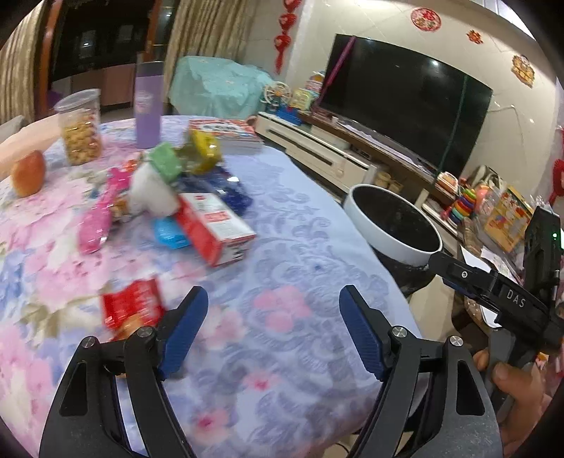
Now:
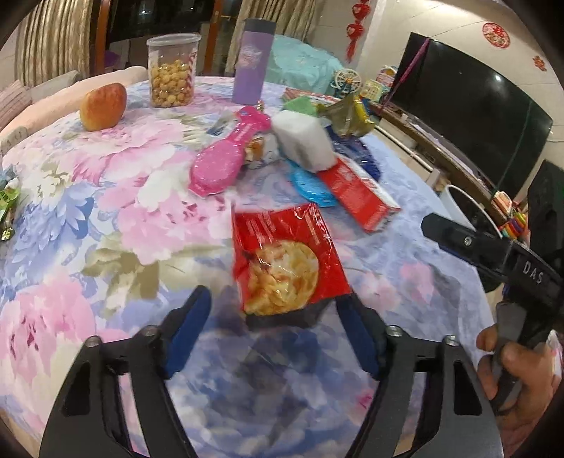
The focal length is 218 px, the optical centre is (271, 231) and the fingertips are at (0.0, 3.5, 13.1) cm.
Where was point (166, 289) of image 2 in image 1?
[63, 330]
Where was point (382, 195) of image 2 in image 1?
[230, 226]
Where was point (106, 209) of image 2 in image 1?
[30, 272]
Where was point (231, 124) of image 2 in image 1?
[105, 186]
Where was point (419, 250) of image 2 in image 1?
[293, 271]
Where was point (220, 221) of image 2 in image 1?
[96, 274]
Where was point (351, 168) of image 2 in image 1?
[200, 206]
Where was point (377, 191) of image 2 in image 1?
[227, 222]
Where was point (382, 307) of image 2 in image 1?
[222, 340]
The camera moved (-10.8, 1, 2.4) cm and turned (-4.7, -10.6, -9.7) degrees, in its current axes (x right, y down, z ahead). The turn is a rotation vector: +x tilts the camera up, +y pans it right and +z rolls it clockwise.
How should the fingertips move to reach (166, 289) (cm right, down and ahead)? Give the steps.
Same point in image 1: (63, 330)
Lens distortion: too large to triangulate
Depth by eye: about 12.6 cm
Right of the camera: about -6.8 cm
Down from the camera: about 3.8 cm
Offset = (right, down, depth) - fingertips = (-6.8, 3.8, 12.6) - (0.0, 3.5, 13.1) = (-6.8, 0.3, -0.5) cm
Between the fingers? no
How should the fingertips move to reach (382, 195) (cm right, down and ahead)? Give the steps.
Same point in image 1: (230, 226)
Lens distortion: too large to triangulate
Depth by eye: about 19.4 cm
Right of the camera: about 11.0 cm
Down from the camera: about -3.6 cm
Offset = (right, down, depth) - fingertips = (11.0, -3.6, 19.4) - (0.0, 3.5, 13.1) = (11.0, -7.1, 6.3) cm
Between the fingers? no
